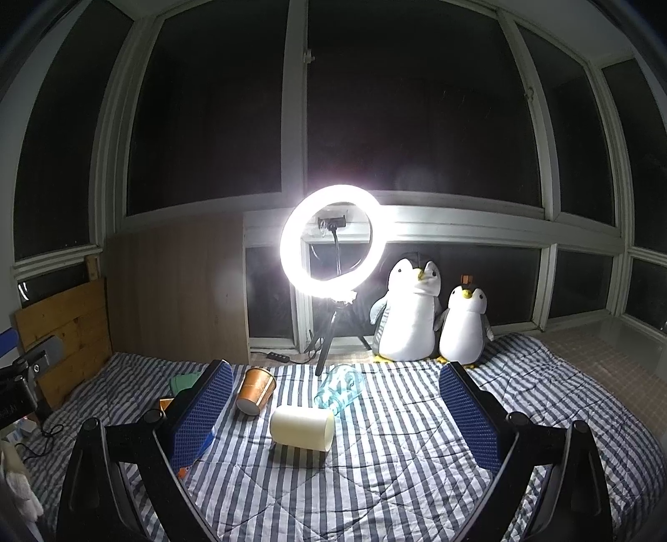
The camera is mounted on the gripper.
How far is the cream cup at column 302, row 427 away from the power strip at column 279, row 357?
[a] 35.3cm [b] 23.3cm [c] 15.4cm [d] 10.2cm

a

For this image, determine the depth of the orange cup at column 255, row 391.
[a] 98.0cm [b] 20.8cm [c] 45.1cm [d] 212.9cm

c

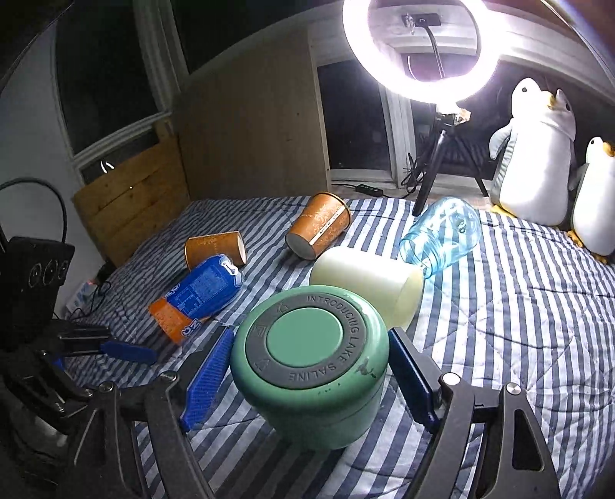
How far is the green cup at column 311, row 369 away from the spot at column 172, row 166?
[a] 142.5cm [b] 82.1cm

b

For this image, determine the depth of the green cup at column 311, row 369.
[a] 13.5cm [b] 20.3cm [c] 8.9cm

c

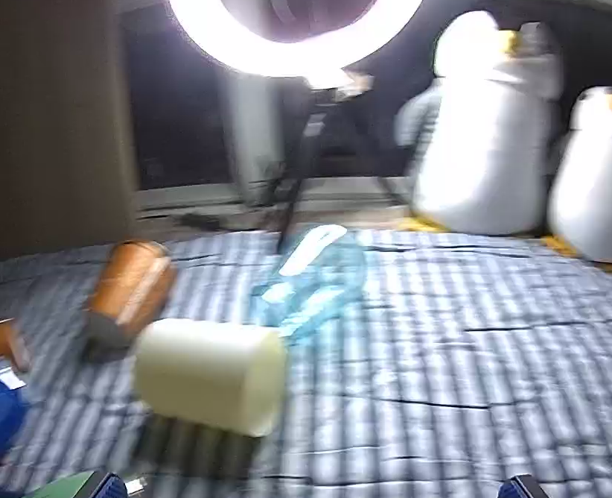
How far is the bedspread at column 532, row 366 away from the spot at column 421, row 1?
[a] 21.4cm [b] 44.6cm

b

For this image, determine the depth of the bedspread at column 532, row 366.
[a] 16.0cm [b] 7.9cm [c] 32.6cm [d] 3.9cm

c

